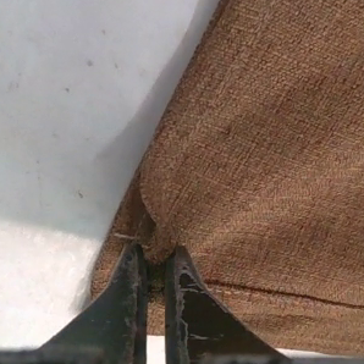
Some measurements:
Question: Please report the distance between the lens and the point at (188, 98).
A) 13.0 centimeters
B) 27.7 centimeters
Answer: A

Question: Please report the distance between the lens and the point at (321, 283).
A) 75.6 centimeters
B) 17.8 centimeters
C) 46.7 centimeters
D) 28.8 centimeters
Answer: B

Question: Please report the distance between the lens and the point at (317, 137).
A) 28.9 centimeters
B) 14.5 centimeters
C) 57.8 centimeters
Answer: B

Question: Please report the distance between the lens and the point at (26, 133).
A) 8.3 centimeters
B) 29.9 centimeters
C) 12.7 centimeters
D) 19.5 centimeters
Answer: C

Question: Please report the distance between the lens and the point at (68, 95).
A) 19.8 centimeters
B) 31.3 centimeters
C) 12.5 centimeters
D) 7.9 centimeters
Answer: C

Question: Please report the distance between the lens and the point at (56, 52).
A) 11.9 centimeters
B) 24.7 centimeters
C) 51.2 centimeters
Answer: A

